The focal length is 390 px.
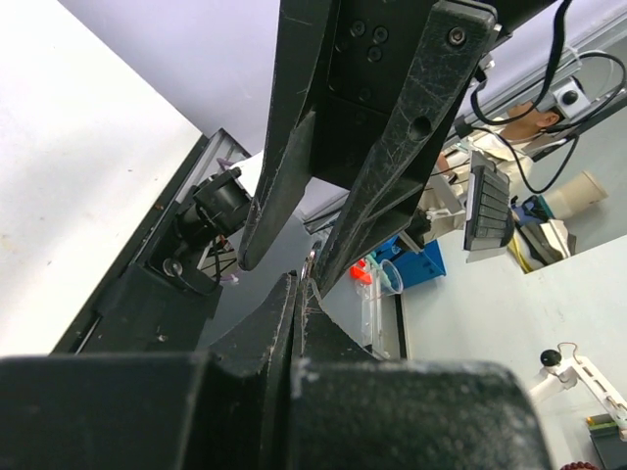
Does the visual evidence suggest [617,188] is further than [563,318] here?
Yes

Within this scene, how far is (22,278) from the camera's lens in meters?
0.404

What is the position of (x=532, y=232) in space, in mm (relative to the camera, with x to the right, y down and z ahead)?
(1494, -47, 2585)

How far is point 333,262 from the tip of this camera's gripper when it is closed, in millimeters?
16

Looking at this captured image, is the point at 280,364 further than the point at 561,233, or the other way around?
the point at 561,233

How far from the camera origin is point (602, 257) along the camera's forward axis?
2.187m

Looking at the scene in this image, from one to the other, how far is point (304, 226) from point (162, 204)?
1.244ft

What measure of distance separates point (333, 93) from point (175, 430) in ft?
0.535

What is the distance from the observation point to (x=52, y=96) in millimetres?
538

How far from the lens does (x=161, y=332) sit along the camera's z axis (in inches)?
19.61

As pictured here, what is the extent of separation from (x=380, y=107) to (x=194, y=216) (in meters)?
0.449

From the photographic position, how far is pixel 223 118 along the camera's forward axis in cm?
80.9

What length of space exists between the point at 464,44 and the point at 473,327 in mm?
2591

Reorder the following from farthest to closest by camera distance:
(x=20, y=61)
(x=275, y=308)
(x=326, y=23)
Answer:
(x=20, y=61) > (x=326, y=23) > (x=275, y=308)

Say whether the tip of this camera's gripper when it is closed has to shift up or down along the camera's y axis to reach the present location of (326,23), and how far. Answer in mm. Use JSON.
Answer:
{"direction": "up", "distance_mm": 100}

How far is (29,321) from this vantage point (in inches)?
15.41

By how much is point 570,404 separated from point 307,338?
7.736ft

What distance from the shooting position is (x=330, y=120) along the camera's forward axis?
182 millimetres

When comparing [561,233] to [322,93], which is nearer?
[322,93]

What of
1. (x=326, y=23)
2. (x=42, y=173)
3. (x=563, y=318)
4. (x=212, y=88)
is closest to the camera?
(x=326, y=23)

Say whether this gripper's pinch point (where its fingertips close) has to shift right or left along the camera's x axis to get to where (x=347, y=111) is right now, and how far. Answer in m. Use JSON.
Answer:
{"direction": "right", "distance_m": 0.021}

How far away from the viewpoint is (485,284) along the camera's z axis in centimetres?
257.4

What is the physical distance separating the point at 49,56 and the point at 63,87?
0.183ft

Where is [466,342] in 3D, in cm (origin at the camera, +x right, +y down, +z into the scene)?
(98.0, 64.9, 241.8)

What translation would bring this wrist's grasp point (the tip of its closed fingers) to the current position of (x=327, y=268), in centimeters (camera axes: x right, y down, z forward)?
(1.1, -0.6, 0.3)

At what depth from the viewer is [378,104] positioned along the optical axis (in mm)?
168

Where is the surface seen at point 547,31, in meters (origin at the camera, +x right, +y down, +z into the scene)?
(0.388, -0.342, 0.627)
